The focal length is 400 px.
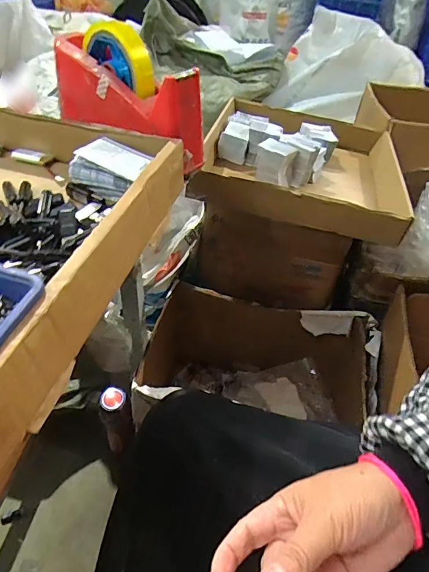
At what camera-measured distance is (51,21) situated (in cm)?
208.0

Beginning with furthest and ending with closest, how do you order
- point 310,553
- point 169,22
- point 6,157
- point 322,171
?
point 169,22 > point 322,171 > point 6,157 > point 310,553

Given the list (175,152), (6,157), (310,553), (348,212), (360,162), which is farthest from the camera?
(360,162)

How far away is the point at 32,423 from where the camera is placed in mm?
242

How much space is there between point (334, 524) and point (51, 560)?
0.793 meters

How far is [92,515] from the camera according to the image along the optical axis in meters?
0.831

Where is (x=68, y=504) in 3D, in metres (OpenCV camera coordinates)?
(-0.312, 0.467, 0.853)

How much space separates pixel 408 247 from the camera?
2.660ft

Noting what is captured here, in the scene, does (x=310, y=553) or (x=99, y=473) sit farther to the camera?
(x=99, y=473)

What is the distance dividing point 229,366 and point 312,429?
573 millimetres

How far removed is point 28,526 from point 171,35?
52.51 inches

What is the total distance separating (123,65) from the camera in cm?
42.8

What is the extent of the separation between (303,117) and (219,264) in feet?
1.258

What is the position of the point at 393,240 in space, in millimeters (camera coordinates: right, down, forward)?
(295, -74, 658)

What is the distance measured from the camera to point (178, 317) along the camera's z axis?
92.6 centimetres

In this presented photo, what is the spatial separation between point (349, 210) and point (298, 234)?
5.12 inches

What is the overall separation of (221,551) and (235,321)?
62.4 cm

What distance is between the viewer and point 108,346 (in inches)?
36.84

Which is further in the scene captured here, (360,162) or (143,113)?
(360,162)

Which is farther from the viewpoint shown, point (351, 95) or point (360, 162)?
point (351, 95)

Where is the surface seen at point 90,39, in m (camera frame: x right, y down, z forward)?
(-0.136, -0.270, 0.438)

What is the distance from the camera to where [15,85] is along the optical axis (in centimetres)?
164.6

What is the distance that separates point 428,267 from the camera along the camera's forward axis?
76.3 centimetres
